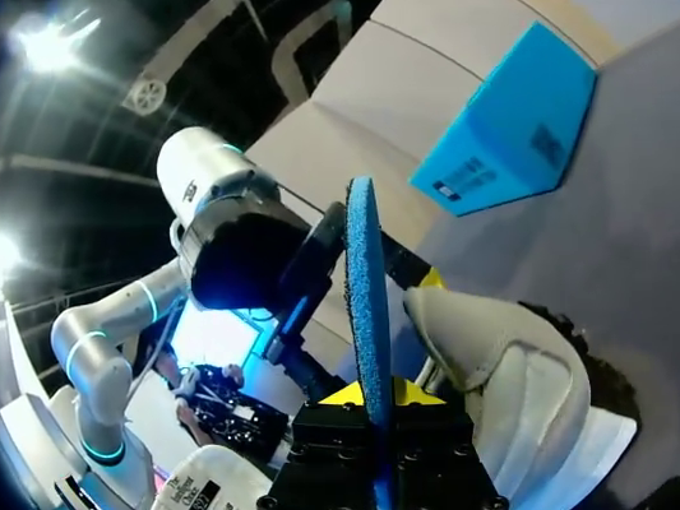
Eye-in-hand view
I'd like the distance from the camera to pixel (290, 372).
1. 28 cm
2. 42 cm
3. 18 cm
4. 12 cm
3
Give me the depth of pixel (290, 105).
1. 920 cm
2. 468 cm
2
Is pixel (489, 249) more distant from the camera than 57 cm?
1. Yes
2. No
2
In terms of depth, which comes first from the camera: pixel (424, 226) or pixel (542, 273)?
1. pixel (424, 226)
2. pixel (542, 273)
2
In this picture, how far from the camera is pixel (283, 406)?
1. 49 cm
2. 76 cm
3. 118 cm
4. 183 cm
4
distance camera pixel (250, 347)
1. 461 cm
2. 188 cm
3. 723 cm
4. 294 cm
2
